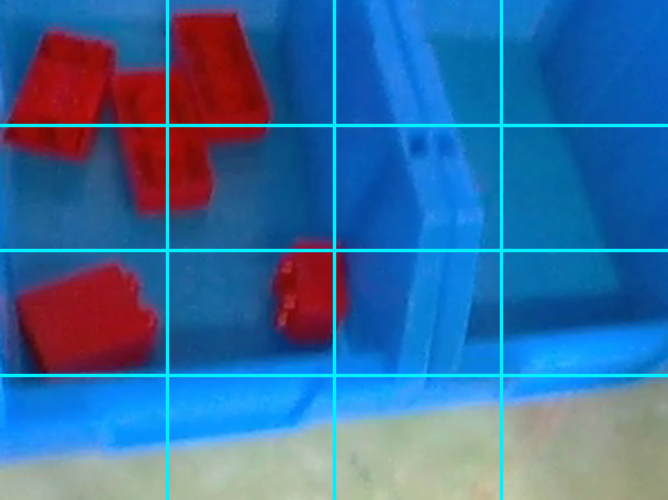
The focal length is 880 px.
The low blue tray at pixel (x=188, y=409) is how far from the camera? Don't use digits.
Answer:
Thirty centimetres
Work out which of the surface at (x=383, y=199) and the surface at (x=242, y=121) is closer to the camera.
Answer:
The surface at (x=383, y=199)
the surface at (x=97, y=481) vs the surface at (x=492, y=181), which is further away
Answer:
The surface at (x=492, y=181)
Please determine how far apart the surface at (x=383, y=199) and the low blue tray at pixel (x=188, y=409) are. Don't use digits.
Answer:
Ten centimetres
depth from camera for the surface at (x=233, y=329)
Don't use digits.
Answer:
Thirty-seven centimetres
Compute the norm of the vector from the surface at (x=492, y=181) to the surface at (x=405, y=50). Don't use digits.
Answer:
Fourteen centimetres
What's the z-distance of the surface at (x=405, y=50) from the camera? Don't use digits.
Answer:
Thirty-two centimetres
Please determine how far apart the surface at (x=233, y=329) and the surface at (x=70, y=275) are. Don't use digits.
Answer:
Seven centimetres
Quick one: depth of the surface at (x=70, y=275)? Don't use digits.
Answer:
Thirty-three centimetres
